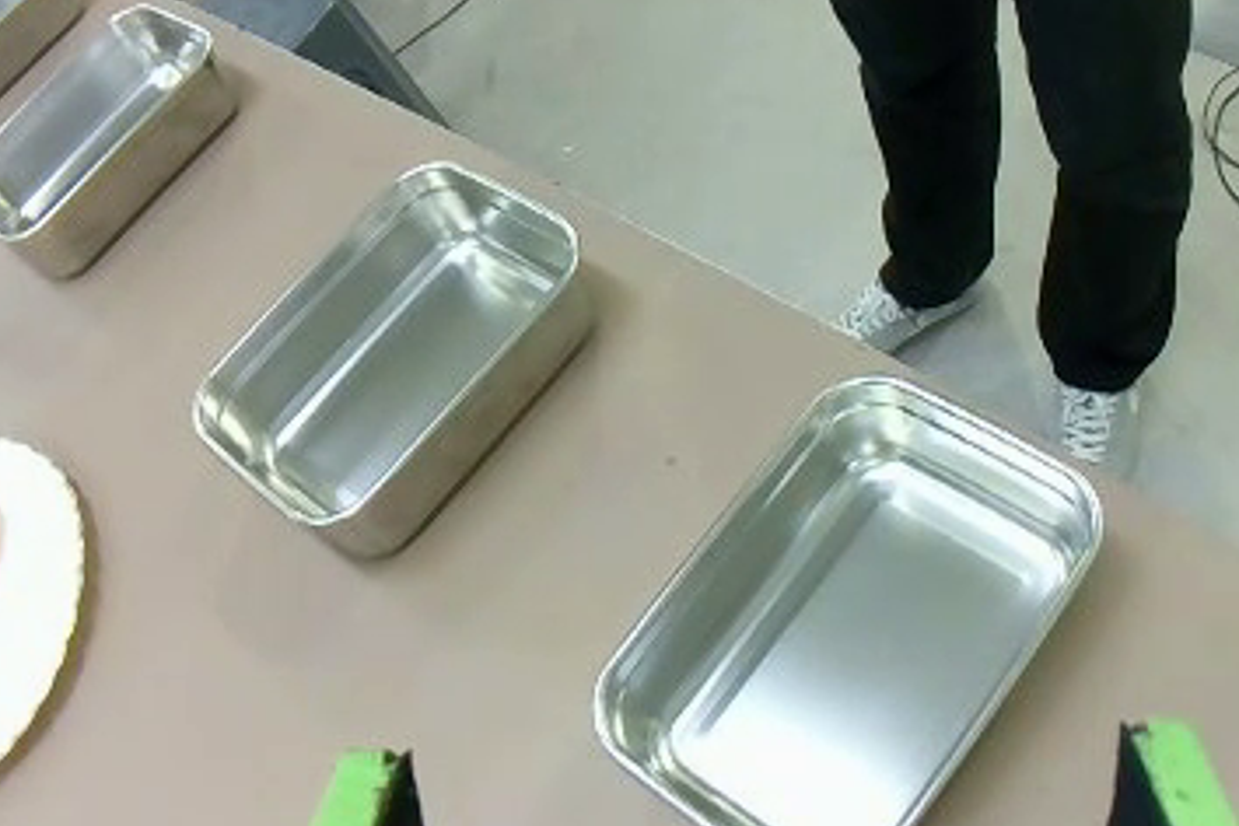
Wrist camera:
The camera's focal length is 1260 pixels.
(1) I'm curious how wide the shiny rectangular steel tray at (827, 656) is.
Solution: Somewhere near 13.0 cm.
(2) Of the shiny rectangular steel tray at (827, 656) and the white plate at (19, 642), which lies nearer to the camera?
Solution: The shiny rectangular steel tray is nearer.
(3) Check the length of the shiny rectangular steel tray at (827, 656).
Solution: Maybe 19.0 cm.
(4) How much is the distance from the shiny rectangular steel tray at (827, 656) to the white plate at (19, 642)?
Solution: Looks like 41.3 cm.
